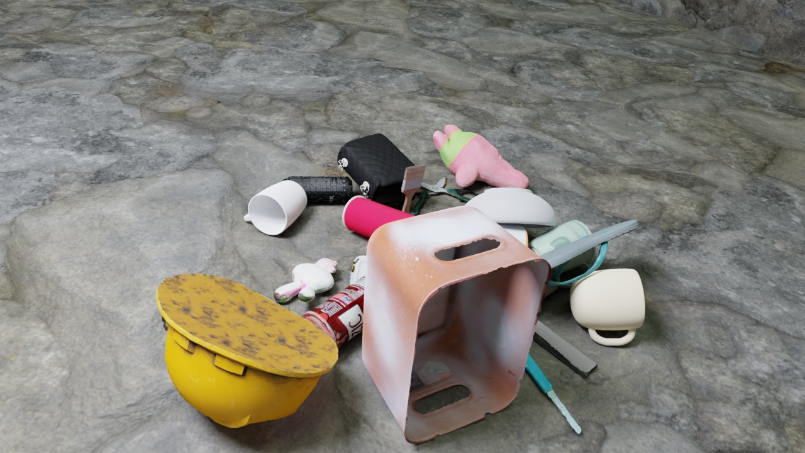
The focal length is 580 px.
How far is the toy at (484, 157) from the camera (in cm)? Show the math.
Edge pixels: (449, 124), (517, 188)
True size ≈ 20.7 cm
Size in the image = √((517 - 449)² + (188 - 124)²) = 93 px
Depth = focal length · true size / size in the image = 580 · 20.7 / 93 = 129.1 cm
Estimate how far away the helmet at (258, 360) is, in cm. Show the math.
Edge pixels: (164, 353), (338, 353)
True size ≈ 22.1 cm
Size in the image = 338 - 164 = 174 px
Depth = focal length · true size / size in the image = 580 · 22.1 / 174 = 73.7 cm
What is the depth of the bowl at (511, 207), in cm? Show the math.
Edge pixels: (465, 204), (554, 210)
True size ≈ 16.4 cm
Size in the image = √((554 - 465)² + (210 - 204)²) = 89 px
Depth = focal length · true size / size in the image = 580 · 16.4 / 89 = 106.9 cm
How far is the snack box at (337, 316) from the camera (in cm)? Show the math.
Edge pixels: (303, 316), (364, 278)
True size ≈ 10.9 cm
Size in the image = √((364 - 303)² + (316 - 278)²) = 72 px
Depth = focal length · true size / size in the image = 580 · 10.9 / 72 = 87.8 cm
